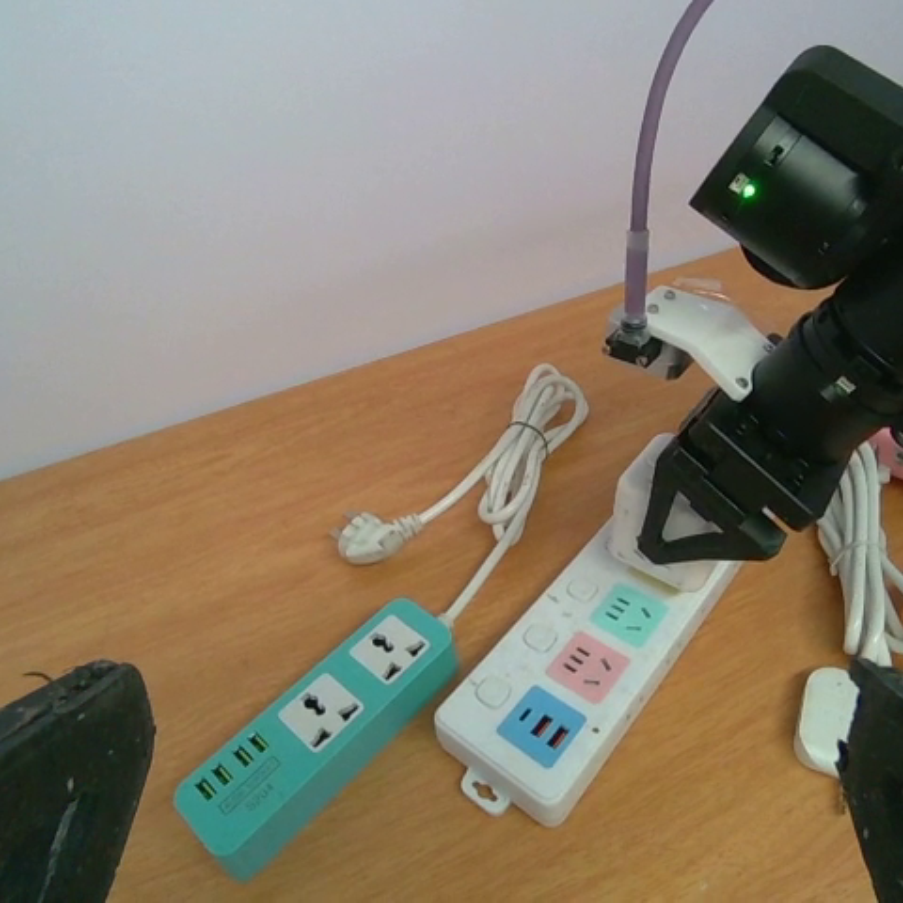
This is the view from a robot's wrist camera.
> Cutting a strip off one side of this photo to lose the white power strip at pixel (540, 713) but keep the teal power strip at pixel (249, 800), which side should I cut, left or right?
right
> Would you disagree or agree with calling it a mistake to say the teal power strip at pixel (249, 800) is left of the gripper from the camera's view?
disagree
